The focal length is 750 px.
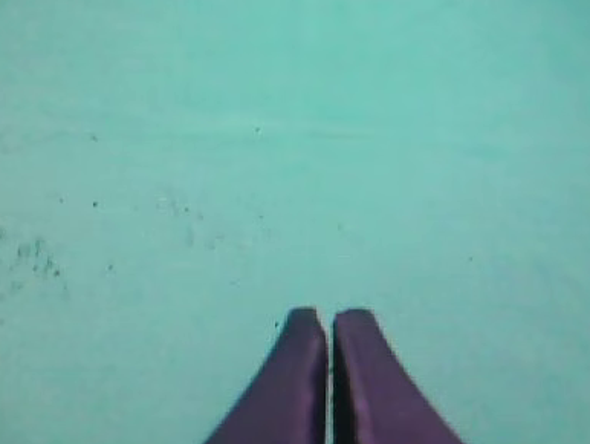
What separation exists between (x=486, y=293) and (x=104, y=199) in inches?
7.15

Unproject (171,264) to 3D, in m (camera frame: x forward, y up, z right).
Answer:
(0.330, -0.018, -0.053)

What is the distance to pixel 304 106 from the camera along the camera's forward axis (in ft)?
1.365

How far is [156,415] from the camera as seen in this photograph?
0.909ft

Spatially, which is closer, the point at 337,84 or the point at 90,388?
the point at 90,388

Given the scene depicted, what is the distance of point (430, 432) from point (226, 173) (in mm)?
299

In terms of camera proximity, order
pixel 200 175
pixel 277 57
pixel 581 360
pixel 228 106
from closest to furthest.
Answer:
pixel 581 360
pixel 200 175
pixel 228 106
pixel 277 57

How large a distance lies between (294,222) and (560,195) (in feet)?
0.419

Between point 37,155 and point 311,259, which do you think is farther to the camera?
point 37,155

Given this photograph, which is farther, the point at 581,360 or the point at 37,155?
the point at 37,155

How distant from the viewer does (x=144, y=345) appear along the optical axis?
300mm

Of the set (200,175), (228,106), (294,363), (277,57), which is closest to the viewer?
(294,363)

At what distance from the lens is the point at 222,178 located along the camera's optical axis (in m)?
0.371

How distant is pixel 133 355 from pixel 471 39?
0.965ft

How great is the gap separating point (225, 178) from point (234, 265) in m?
0.060

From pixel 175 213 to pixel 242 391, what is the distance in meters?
0.103

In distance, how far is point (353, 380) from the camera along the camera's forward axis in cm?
9.4

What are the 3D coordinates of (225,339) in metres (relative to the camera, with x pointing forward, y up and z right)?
(0.300, -0.045, -0.027)

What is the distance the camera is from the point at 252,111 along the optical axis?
1.358 feet

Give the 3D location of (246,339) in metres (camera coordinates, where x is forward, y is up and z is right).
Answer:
(0.299, -0.045, -0.018)

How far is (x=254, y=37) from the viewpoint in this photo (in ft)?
1.556

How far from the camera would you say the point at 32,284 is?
12.80 inches

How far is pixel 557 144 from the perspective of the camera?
1.258 ft
